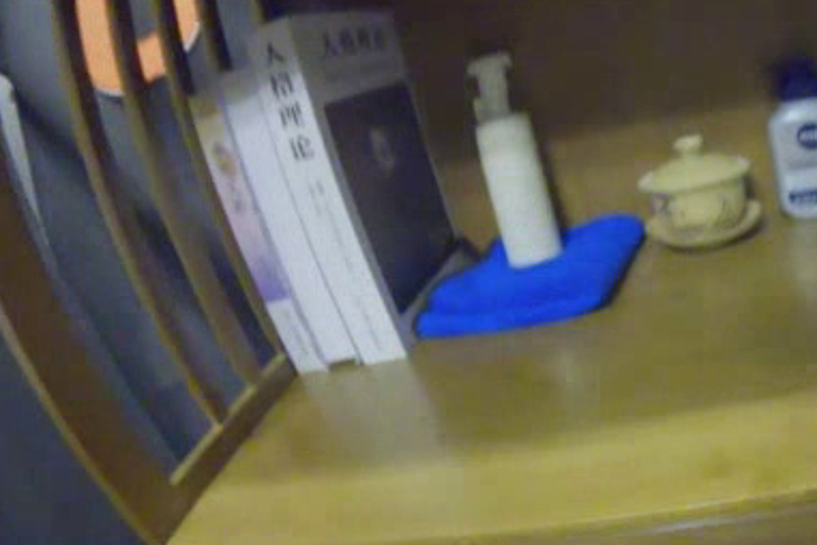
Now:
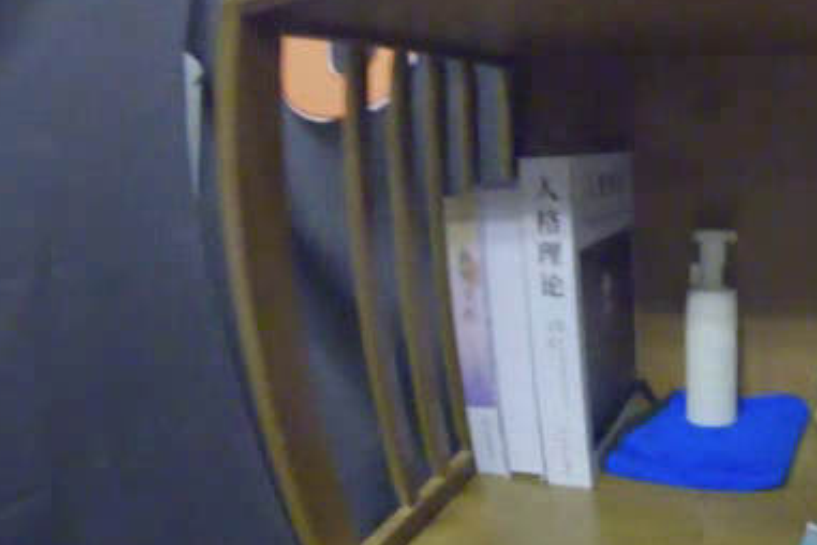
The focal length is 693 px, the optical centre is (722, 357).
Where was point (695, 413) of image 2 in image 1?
[515, 255]
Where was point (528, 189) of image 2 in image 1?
[258, 61]
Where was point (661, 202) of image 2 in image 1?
[431, 51]
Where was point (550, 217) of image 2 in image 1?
[282, 80]
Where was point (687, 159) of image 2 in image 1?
[444, 1]
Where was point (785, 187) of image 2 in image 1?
[552, 2]
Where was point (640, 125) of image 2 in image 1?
out of view
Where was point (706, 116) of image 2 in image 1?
out of view
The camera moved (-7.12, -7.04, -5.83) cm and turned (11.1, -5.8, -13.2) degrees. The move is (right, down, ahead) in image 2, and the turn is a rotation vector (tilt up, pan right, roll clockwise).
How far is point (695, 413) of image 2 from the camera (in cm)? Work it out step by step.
In image 1: (515, 255)
Lens distortion: too large to triangulate
Depth ≈ 59.9 cm
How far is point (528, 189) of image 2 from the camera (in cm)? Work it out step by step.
In image 1: (258, 61)
Lens distortion: too large to triangulate
Depth ≈ 43.0 cm
